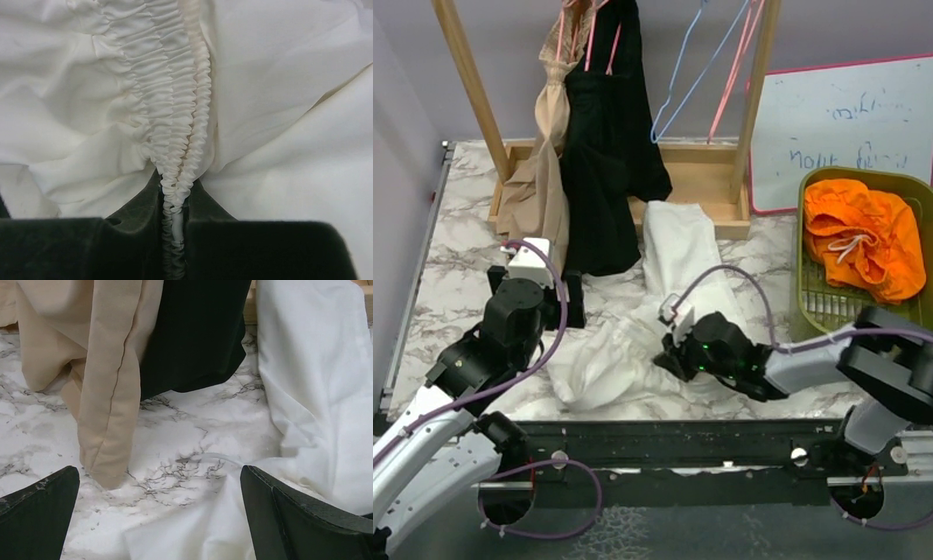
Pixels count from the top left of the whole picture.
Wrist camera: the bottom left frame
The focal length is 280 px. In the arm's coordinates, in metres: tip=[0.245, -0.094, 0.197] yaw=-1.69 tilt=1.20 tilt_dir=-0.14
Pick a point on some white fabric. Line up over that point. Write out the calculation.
White fabric: at (323, 408)
Where the gripper would land: (157, 504)
Offset right in the picture ~ 0.193 m
Offset up in the picture ~ 0.106 m
Picture right, in the arm's axes = (cos(yaw), sin(yaw)) = (cos(-1.69), sin(-1.69)) = (-0.119, -0.993)
Picture up, in the arm's axes = (-sin(yaw), cos(yaw)) = (0.993, -0.119)
Move = offset right * picture right + offset up * picture up = 0.193 * (-0.119, -0.993) + 0.106 * (0.993, -0.119) = (0.082, -0.204) m
New position = tip + move = (0.245, -0.094) + (0.082, -0.204) = (0.327, -0.298) m
Length of the move = sqrt(0.082**2 + (-0.204)**2) = 0.220 m
Lined up already (within 0.02 m)? 0.220 >= 0.02, so no
